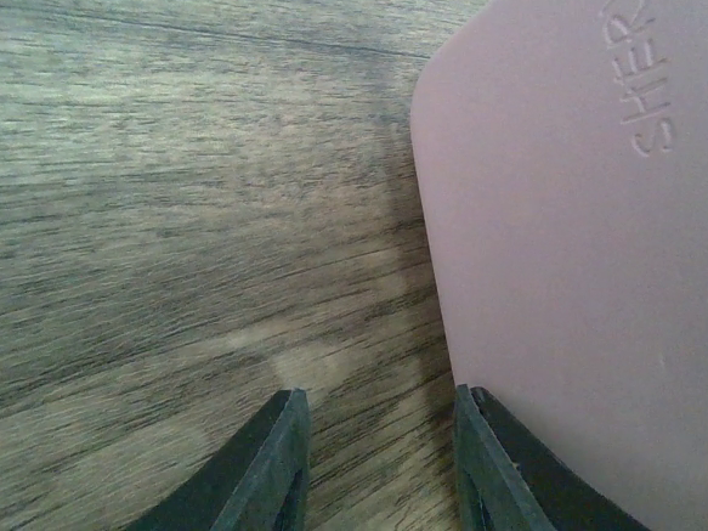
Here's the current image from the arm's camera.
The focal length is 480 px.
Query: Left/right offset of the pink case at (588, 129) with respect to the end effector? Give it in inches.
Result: right 1.2
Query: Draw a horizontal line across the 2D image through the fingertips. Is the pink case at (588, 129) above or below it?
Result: above
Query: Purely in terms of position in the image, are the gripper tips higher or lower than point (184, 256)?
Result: lower
